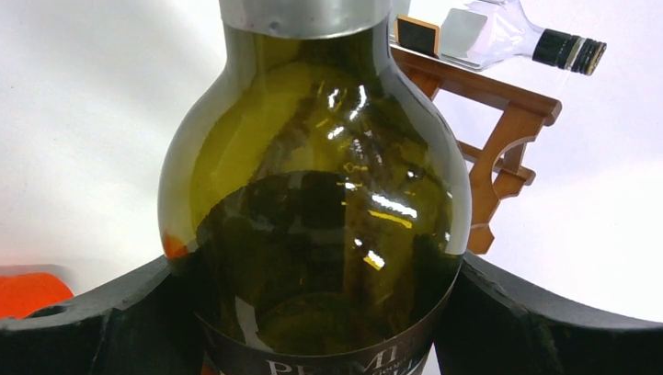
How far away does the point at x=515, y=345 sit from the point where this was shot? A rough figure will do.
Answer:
0.07 meters.
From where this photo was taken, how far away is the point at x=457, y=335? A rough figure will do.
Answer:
0.11 meters.
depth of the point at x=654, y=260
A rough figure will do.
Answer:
0.57 meters.
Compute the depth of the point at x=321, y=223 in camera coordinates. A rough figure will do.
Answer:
0.06 meters.
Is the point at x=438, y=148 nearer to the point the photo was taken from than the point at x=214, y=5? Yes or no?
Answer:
Yes.
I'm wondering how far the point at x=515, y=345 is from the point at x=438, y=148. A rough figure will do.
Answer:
0.04 meters.
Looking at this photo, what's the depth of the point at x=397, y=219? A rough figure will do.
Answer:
0.07 meters.
